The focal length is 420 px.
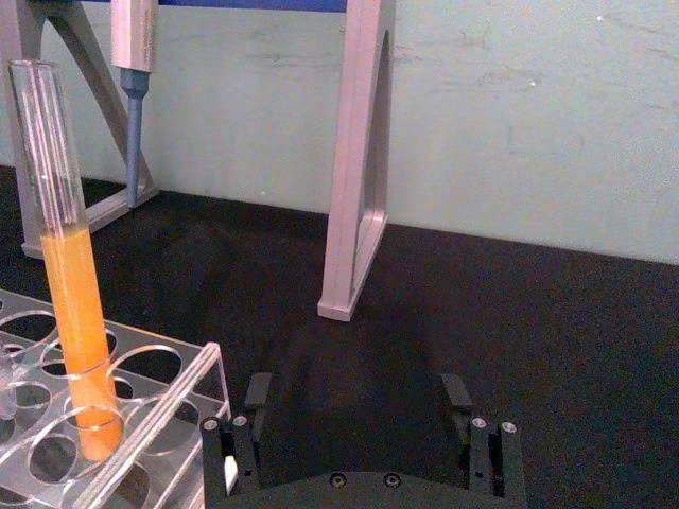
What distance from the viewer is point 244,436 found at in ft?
0.429

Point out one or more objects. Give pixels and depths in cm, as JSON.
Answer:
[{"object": "rack", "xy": [169, 408], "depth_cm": 16.1}, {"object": "tube", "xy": [72, 275], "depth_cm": 17.3}]

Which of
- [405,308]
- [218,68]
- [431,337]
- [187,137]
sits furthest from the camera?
[187,137]

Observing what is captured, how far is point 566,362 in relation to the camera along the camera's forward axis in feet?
0.937

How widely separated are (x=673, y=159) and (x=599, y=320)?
0.165 m

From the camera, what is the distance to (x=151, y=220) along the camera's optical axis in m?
0.447

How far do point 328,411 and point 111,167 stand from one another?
0.449m

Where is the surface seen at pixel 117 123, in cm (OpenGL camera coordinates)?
(-22.7, 13.6, -42.8)

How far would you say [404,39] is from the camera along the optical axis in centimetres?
36.9

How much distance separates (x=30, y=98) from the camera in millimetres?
151

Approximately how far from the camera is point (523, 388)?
0.266 metres

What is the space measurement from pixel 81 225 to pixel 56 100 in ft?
0.163

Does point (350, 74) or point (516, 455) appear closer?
point (516, 455)

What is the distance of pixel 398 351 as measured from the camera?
291 millimetres

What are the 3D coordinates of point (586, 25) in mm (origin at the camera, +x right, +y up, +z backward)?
(200, 184, -331)

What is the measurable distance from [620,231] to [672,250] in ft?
0.166

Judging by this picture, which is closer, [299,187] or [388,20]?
[388,20]

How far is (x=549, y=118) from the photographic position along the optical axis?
0.370 metres
